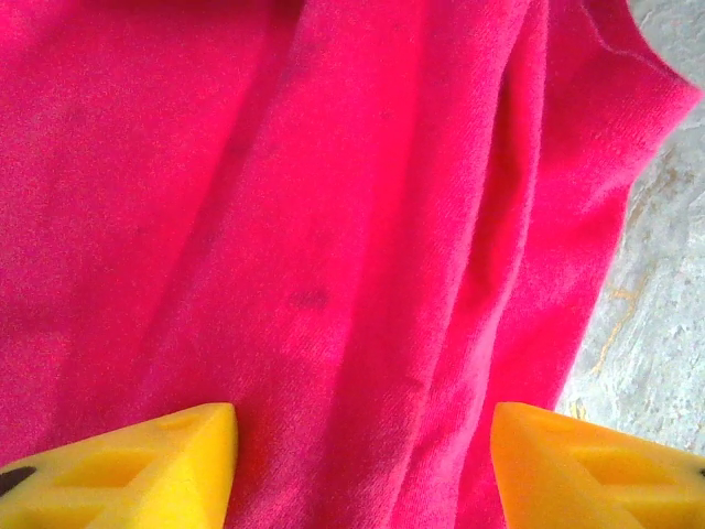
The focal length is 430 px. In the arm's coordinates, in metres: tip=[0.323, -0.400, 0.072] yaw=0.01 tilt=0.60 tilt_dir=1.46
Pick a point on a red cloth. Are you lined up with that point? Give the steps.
Red cloth: at (190, 198)
Where the gripper would land if lowered straight down: (363, 427)
Offset right in the image: about -0.045 m
Offset up in the image: about 0.056 m
Image right, in the arm's axes = (cos(yaw), sin(yaw)) = (cos(0.01), sin(0.01)) = (1.000, 0.010)
Image up, in the arm's axes = (-sin(yaw), cos(yaw)) = (-0.010, 1.000)
Move = offset right * image right + offset up * image up = -0.045 * (1.000, 0.010) + 0.056 * (-0.010, 1.000) = (-0.046, 0.056) m
Goal = tip + move = (0.323, -0.400) + (-0.046, 0.056) = (0.277, -0.344) m
Distance to move = sqrt((-0.046)^2 + 0.056^2) = 0.072 m
Lined up (within 0.02 m)? 0.072 >= 0.02, so no
